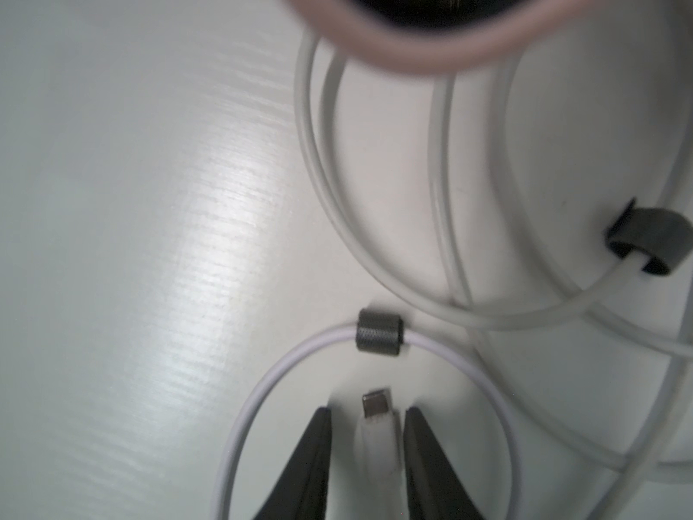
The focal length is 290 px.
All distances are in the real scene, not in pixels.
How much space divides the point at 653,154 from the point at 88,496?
0.712 ft

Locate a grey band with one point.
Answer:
(378, 337)

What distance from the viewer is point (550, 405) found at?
94 millimetres

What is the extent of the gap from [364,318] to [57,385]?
0.342ft

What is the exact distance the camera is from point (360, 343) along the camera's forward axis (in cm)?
8.9

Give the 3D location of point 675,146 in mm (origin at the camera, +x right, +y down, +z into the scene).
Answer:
(111, -35, 90)

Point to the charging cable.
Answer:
(268, 387)

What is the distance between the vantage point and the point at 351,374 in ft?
0.32

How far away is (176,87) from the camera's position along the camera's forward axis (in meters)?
0.10

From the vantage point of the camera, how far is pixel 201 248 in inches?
3.93

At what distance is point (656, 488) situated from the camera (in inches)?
3.66

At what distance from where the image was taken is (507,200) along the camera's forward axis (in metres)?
0.09

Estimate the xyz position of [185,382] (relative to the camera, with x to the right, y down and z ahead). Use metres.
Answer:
(-0.053, 0.038, 0.101)

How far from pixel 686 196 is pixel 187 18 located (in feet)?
0.56

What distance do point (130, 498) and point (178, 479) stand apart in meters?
0.02

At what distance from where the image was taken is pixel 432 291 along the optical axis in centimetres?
9.6
